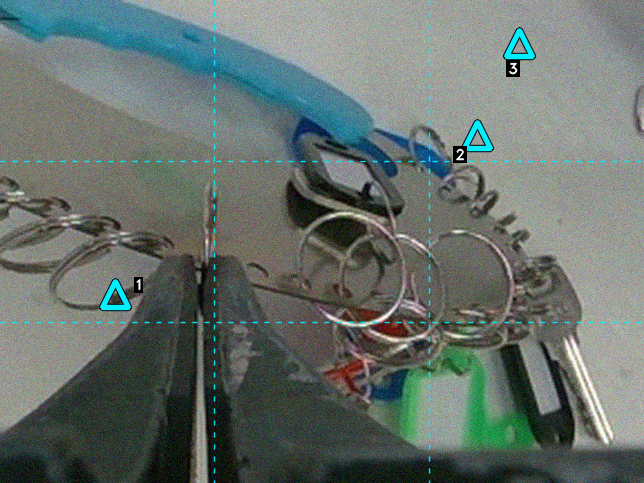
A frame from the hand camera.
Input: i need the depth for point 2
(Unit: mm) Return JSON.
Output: {"estimate_mm": 274}
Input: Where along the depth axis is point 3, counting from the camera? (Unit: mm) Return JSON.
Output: {"estimate_mm": 285}
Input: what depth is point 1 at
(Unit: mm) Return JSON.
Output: {"estimate_mm": 235}
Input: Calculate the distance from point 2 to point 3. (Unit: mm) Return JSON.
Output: {"estimate_mm": 36}
